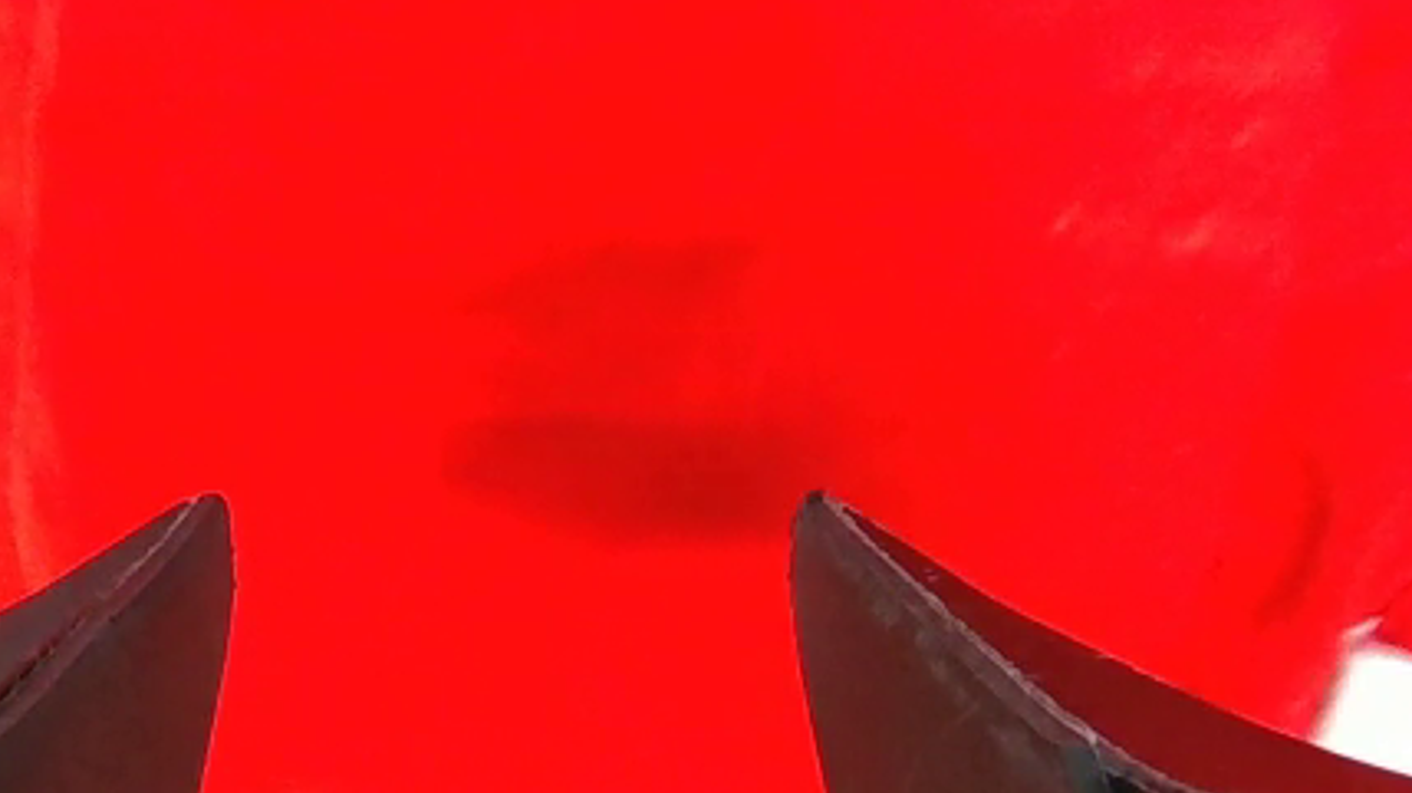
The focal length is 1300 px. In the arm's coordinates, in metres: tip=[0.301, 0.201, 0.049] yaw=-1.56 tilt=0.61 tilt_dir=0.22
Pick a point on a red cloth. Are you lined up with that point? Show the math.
Red cloth: pixel (498, 77)
Spot straight below the gripper: (546, 439)
Offset right in the image ≈ -0.006 m
Offset up in the image ≈ 0.049 m
Image right, in the arm's axes = (cos(yaw), sin(yaw)) = (cos(-1.56), sin(-1.56)) = (0.011, -1.000)
Image up, in the arm's axes = (-sin(yaw), cos(yaw)) = (1.000, 0.011)
Move = offset right · image right + offset up · image up = -0.006 · (0.011, -1.000) + 0.049 · (1.000, 0.011) = (0.049, 0.007) m
Target = tip + move = (0.301, 0.201) + (0.049, 0.007) = (0.350, 0.208) m
Distance to move = √(0.049² + 0.007²) = 0.049 m
Lined up (within 0.02 m)? 0.049 ≥ 0.02, so no
